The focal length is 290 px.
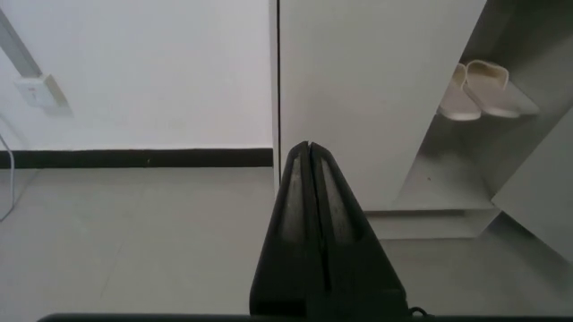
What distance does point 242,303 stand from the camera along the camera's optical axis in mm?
619

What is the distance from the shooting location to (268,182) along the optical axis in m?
0.840

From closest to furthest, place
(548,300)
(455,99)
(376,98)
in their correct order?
(376,98), (455,99), (548,300)

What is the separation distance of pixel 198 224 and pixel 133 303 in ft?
0.717

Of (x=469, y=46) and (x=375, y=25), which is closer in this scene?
(x=375, y=25)

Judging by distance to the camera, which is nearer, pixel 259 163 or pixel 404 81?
pixel 404 81

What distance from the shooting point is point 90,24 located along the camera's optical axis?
0.606 meters

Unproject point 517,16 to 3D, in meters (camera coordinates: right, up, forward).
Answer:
(0.464, 0.295, 0.587)

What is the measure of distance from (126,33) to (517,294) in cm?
101.9

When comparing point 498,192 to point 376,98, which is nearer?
point 376,98

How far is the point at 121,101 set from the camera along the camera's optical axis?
2.396 feet

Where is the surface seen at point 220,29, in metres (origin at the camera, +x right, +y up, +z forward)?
(-0.135, 0.283, 0.618)

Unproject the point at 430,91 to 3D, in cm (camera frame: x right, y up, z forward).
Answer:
(20.7, 10.3, 42.0)

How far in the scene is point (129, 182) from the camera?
84.2 cm

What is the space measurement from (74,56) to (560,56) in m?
0.949

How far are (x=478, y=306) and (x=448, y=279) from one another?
72mm

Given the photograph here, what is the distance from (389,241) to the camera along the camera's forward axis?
28.26 inches

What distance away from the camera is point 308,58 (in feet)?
1.216

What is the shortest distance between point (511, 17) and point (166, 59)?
0.736m

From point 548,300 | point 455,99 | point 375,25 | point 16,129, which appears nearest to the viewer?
point 375,25

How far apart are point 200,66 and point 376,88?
0.432 meters

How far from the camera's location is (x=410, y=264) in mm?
690

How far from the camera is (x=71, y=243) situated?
28.20 inches
